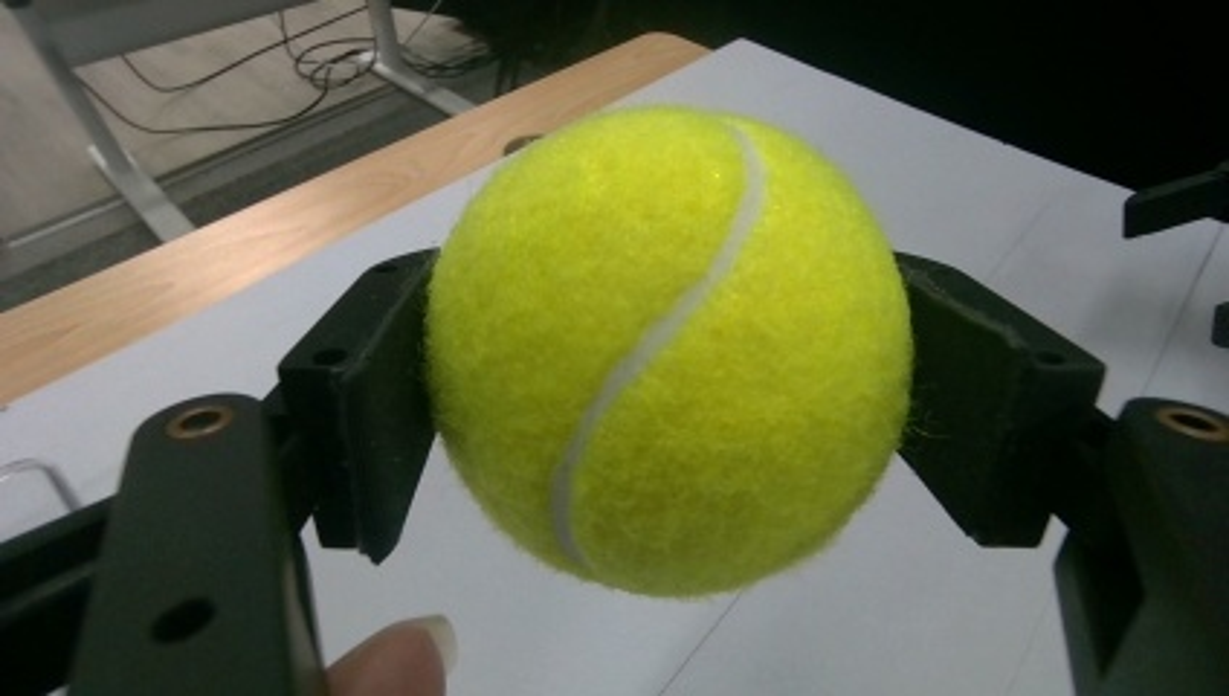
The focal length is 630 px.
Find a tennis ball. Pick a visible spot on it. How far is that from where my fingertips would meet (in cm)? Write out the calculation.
Where the fingertips would meet: at (642, 321), depth ~ 10.8 cm
Tennis ball: at (671, 346), depth ~ 7.3 cm
Ahead = object depth - fingertip depth = 7.3 - 10.8 = -3.5 cm
Right of the fingertips ~ 0.2 cm
Down from the fingertips ~ 0.4 cm
Distance = sqrt(ahead**2 + right**2 + down**2) = sqrt((-3.5)**2 + 0.2**2 + 0.4**2) = 3.5 cm
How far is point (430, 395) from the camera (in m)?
0.10
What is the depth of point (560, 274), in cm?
7.6
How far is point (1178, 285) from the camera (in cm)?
38.9
